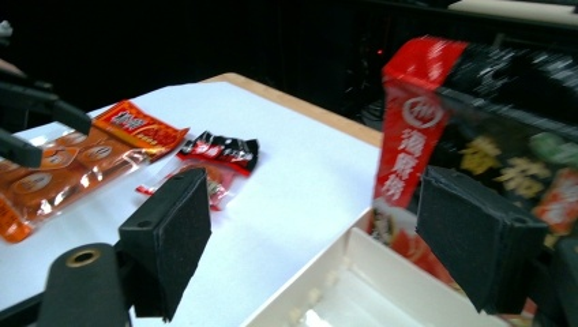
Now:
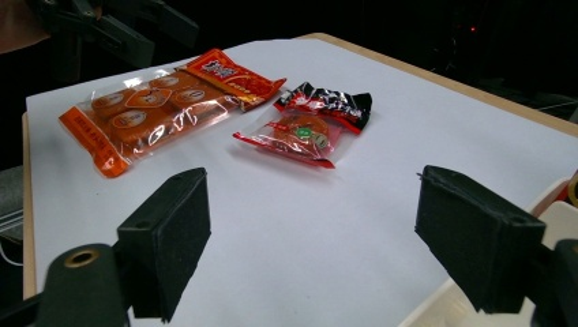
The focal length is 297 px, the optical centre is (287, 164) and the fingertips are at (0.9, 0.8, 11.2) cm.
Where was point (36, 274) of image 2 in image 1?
out of view
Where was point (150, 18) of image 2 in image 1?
[43, 110]
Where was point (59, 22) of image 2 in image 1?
out of view
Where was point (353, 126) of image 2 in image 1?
[244, 169]
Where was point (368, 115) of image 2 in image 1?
[256, 158]
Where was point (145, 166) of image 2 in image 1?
[49, 228]
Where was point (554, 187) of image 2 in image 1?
[361, 216]
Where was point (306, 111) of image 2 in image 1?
[204, 158]
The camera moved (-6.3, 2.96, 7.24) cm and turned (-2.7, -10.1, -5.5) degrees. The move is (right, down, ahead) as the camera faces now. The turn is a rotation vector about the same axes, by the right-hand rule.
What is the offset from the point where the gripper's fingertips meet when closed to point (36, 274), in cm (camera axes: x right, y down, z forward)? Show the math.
Same point in image 1: out of view, so can't triangulate
Depth ≈ 22.1 cm
Right of the camera ≈ -18.9 cm
Down from the camera ≈ 8.3 cm
From the fingertips = (right, down, depth) - fingertips = (-18.9, 8.3, 22.1) - (0.9, 0.8, 11.2) = (-19.8, 7.5, 10.9) cm
If I closed now, would that point be between the fingertips? no
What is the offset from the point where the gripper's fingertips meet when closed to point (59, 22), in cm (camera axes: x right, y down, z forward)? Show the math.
Same point in image 1: out of view, so can't triangulate
Depth ≈ 22.6 cm
Right of the camera ≈ -17.6 cm
Down from the camera ≈ -11.0 cm
From the fingertips = (right, down, depth) - fingertips = (-17.6, -11.0, 22.6) - (0.9, 0.8, 11.2) = (-18.5, -11.8, 11.4) cm
If I closed now, would that point be between the fingertips? no
